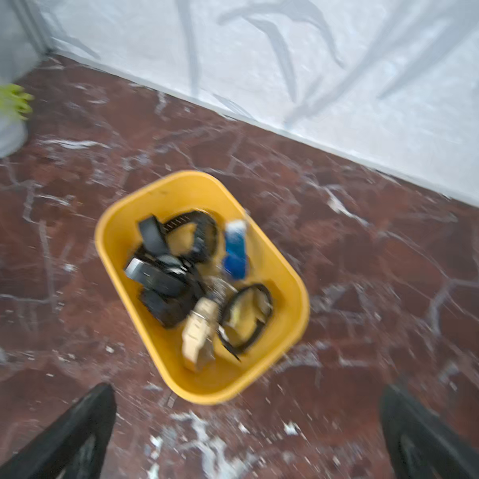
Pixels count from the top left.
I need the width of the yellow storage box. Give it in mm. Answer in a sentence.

The yellow storage box is approximately 167 mm in width.

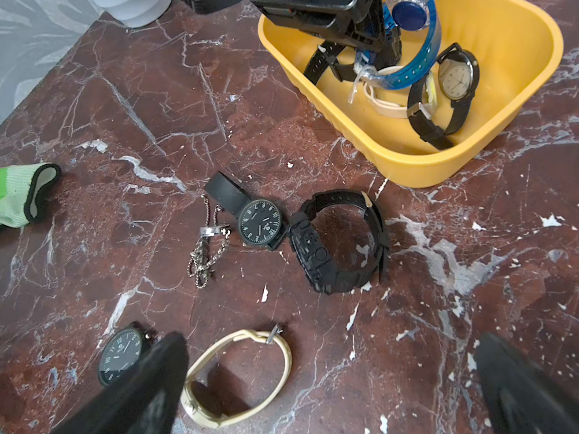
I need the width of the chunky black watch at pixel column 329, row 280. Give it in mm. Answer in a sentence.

The chunky black watch at pixel column 329, row 280 is approximately 69 mm in width.

